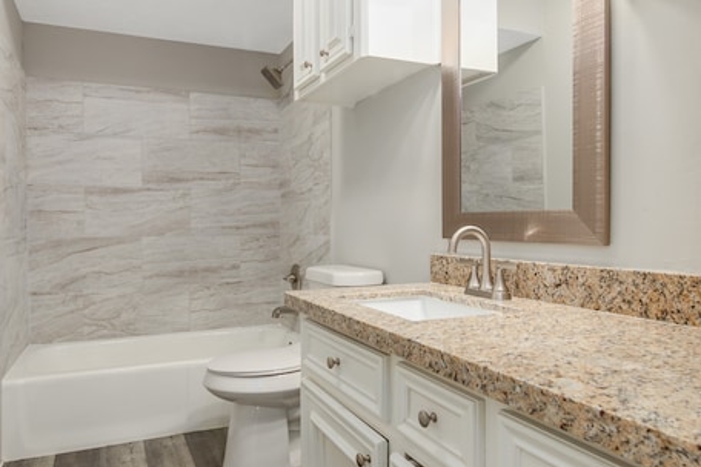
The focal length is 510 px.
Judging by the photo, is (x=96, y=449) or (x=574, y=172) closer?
(x=574, y=172)

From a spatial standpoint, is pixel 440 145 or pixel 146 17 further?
pixel 146 17

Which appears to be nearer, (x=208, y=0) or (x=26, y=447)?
(x=26, y=447)

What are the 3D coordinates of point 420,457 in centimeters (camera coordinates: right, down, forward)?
(13, 42, 96)

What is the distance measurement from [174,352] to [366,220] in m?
1.62

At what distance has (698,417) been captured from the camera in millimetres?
552

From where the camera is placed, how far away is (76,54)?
10.0ft

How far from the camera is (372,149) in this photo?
2276 mm

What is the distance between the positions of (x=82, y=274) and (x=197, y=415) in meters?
1.22

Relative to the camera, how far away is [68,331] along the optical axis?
3019 mm

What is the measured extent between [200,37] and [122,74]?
0.55 metres

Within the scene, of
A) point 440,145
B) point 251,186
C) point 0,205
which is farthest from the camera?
point 251,186

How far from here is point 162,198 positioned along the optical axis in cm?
329

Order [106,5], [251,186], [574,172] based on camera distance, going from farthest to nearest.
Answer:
[251,186] > [106,5] > [574,172]

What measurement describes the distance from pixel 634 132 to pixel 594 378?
29.2 inches

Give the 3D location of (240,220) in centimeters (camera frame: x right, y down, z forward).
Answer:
(-77, -9, 351)

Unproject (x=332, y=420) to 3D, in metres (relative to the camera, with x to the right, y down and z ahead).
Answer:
(-0.05, 0.48, 1.31)

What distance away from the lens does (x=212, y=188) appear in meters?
3.43

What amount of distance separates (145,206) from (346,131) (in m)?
1.52

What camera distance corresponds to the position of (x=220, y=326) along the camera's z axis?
3438mm

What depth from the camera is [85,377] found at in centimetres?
235

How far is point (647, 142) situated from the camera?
3.86ft

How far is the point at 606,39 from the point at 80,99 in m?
2.91
